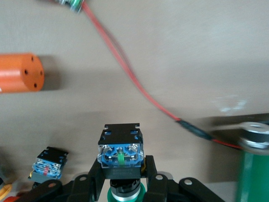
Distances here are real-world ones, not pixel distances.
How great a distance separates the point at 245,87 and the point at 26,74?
0.277 metres

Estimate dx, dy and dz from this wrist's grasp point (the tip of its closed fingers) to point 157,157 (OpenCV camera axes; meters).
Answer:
(0.043, 0.021, 0.086)

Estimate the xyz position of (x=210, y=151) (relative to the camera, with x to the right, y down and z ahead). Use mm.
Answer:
(114, 74, 249)

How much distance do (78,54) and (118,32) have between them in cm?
5.7

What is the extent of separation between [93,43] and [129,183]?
0.164 metres

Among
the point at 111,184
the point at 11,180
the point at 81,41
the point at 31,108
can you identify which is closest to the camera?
the point at 111,184

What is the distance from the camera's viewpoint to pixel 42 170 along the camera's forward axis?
22.0 centimetres

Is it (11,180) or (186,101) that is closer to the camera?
(186,101)

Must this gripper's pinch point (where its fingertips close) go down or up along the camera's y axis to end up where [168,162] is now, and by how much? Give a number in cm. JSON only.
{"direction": "down", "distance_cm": 3.0}

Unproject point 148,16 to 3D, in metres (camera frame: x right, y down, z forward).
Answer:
(0.015, -0.105, 0.196)

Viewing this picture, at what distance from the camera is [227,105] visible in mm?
230

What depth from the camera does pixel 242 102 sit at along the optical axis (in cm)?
22.9

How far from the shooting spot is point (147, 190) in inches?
3.73

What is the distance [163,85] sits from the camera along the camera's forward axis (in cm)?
22.0

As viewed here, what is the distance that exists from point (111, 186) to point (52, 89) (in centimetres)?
14.9

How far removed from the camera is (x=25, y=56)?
0.178 meters

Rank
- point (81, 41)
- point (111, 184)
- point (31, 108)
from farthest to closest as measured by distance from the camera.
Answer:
1. point (31, 108)
2. point (81, 41)
3. point (111, 184)

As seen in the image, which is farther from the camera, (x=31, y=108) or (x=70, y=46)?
(x=31, y=108)

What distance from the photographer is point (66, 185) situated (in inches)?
4.58

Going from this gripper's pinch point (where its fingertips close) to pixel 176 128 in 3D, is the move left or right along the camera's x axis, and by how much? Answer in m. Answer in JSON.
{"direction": "right", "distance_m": 0.070}

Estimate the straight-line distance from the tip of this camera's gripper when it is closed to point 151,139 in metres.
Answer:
0.085

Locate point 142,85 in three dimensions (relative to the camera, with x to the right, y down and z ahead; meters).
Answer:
(0.009, -0.023, 0.219)

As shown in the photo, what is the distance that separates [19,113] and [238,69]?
307mm

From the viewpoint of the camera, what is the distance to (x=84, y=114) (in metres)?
0.229

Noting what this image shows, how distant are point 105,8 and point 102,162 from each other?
17.2cm

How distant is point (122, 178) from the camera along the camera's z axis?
0.139 m
